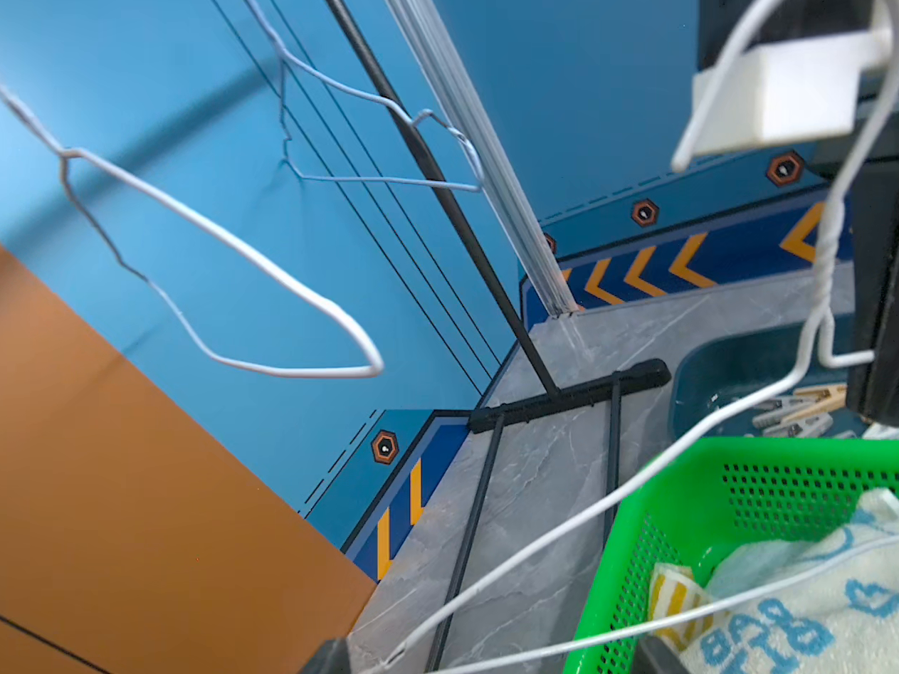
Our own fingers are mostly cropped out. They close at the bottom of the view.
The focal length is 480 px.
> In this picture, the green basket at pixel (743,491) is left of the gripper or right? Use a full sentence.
To line up with the green basket, the gripper must shift right.
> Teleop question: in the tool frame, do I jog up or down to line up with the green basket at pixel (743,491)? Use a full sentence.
In the tool frame, the vertical direction toward the green basket at pixel (743,491) is down.
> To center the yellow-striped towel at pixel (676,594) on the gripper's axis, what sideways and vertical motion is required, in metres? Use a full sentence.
To line the gripper up with the yellow-striped towel at pixel (676,594) in its own frame, it should move 0.138 m right and 0.203 m down.
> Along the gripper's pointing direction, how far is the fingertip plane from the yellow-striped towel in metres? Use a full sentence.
The yellow-striped towel lies ahead of the gripper tips, along the gripper axis, by 0.196 m.
